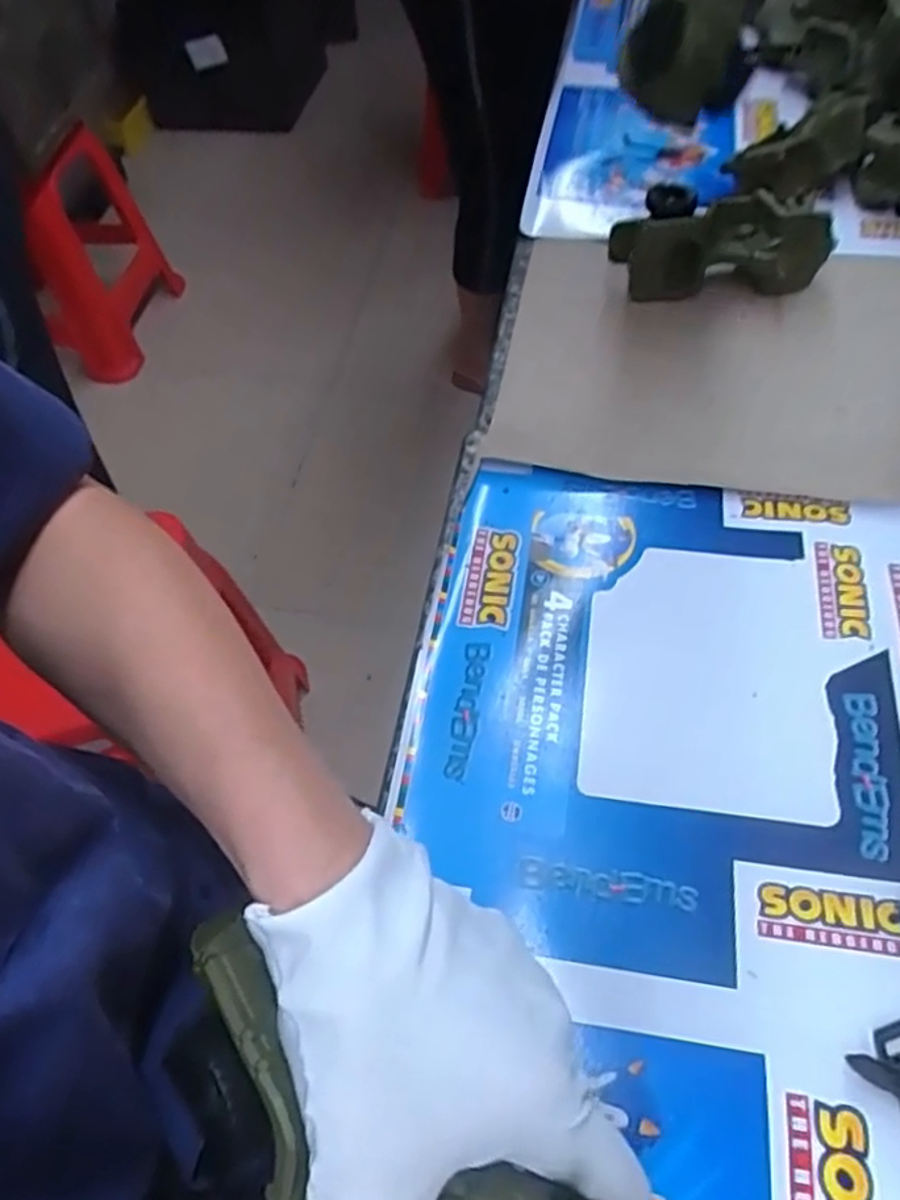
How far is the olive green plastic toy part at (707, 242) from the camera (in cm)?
74.9
